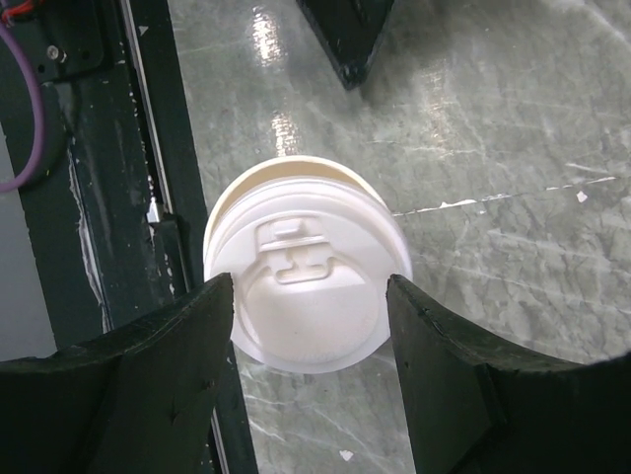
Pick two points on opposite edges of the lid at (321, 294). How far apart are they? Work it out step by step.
Actual span ~ 8.2 cm
Edges: (272, 182), (351, 364)
Span in pixels = sqrt((351 - 272)**2 + (364 - 182)**2) = 198 px
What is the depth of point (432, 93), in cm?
25.6
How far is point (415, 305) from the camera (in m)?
0.108
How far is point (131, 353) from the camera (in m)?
0.075
